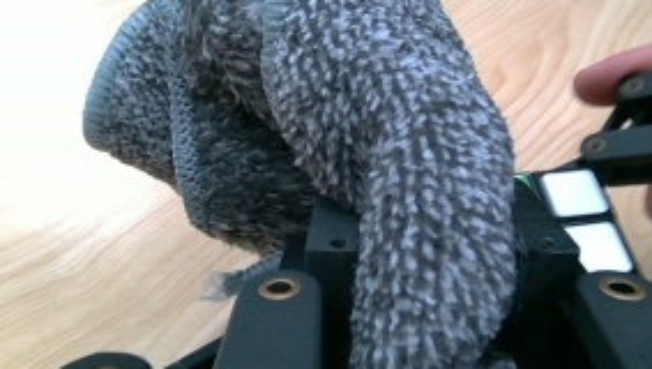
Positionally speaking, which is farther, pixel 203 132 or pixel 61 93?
pixel 61 93

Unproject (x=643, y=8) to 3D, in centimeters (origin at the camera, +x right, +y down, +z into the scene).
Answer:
(26.7, -14.8, 40.1)

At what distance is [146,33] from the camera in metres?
0.119

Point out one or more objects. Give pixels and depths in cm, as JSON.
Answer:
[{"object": "fuzzy grey cloth", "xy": [388, 144], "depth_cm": 7.8}]

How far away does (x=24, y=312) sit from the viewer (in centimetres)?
21.7

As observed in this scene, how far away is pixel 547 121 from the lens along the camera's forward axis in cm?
30.1

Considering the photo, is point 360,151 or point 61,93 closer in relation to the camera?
point 360,151

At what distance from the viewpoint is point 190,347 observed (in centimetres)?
20.6

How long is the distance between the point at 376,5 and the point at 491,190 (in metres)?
0.040

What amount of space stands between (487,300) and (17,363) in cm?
20.5

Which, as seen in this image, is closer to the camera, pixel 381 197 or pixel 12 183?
pixel 381 197

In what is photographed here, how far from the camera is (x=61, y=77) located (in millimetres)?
327

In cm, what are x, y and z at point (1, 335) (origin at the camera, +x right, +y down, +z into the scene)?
(-13.2, 6.2, 21.1)

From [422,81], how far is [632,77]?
11.1 centimetres

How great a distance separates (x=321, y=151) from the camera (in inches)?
3.48

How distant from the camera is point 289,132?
9.1cm

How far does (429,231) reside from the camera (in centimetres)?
7.0

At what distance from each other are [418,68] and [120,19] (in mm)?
349
